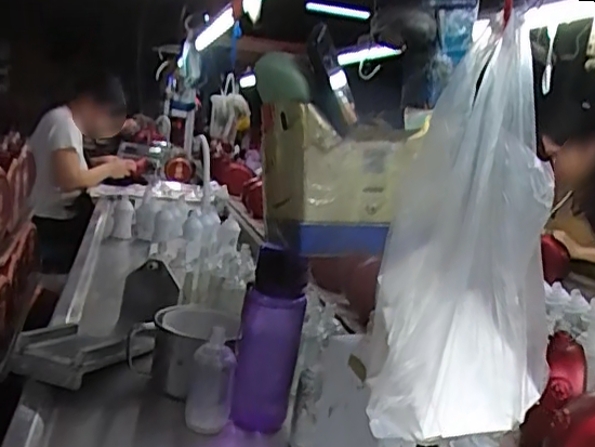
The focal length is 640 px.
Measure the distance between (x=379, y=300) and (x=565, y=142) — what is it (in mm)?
2002

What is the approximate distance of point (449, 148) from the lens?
1.683ft

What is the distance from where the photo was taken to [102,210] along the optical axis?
228.9 centimetres

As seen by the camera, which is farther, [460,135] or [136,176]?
[136,176]

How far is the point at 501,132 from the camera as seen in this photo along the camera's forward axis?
484mm

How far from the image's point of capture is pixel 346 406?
2.063 ft

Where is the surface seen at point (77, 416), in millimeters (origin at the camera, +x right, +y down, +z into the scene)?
(-266, 232, 774)

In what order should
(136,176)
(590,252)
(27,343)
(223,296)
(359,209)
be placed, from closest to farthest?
(359,209) → (27,343) → (223,296) → (590,252) → (136,176)

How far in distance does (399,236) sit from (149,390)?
1.455ft

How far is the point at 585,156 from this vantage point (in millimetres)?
2385

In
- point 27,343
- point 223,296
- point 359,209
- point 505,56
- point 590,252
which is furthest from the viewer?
point 590,252

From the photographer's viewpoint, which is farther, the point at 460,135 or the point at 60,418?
the point at 60,418

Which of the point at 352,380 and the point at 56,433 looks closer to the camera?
the point at 352,380

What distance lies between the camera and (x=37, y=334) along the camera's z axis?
86.4 centimetres

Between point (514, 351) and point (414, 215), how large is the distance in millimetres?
136

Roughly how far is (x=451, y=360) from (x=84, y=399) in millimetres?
505

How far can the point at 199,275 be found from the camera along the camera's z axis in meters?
1.23

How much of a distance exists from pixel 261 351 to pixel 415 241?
13.23 inches

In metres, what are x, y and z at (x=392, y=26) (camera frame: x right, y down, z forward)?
(0.094, -0.194, 0.636)

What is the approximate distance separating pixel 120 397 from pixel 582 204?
1.82 metres

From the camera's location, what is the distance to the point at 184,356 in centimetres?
81.1

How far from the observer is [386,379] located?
469 mm

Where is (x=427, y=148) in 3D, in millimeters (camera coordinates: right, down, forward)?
(107, -61, 527)
